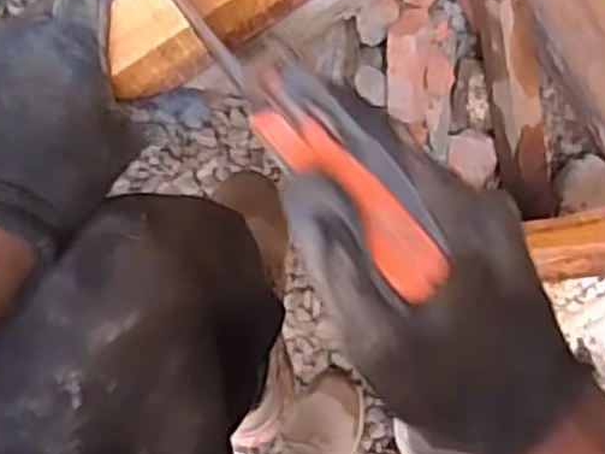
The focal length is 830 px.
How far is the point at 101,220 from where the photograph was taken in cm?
42.9

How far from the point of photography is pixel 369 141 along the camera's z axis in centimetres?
31.1

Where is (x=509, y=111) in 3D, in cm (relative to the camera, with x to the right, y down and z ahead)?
(28.4, -15.8, 111.0)

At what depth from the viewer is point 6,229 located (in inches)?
14.44

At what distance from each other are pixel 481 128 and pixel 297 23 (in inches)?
29.40

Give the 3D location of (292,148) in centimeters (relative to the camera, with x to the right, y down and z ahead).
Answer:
(-0.3, -3.1, 32.7)

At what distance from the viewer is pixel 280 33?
0.48 metres

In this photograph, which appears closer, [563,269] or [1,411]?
[1,411]

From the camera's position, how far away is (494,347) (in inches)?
11.60

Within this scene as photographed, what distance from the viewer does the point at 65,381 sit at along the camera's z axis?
393 millimetres

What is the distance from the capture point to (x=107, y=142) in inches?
16.12

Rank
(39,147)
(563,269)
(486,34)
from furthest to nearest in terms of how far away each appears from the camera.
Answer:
(563,269), (486,34), (39,147)

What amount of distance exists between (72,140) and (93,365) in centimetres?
10.2

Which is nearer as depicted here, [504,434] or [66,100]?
[504,434]

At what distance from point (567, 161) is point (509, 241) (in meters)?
1.00

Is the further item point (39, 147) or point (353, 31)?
point (353, 31)

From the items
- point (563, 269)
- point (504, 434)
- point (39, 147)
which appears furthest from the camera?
point (563, 269)

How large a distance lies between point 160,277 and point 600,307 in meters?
1.05

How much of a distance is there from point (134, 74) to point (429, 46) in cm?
81.9

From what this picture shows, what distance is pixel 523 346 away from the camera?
0.979ft

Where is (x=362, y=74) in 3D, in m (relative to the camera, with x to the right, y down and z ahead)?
(0.086, -0.217, 1.158)

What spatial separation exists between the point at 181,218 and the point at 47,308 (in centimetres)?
13.5

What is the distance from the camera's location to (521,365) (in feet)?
0.98
